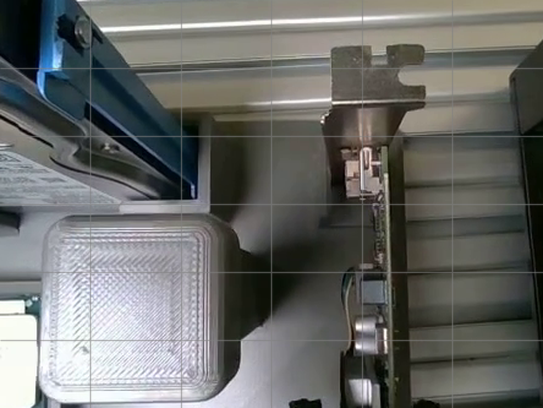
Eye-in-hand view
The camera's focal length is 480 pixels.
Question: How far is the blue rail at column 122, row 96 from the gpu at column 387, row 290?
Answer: 85 mm

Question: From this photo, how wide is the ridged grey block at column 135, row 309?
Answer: 29 mm

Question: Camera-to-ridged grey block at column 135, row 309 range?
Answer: 70 mm

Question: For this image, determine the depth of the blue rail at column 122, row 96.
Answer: 117 mm

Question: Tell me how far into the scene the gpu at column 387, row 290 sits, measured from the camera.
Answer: 135 mm

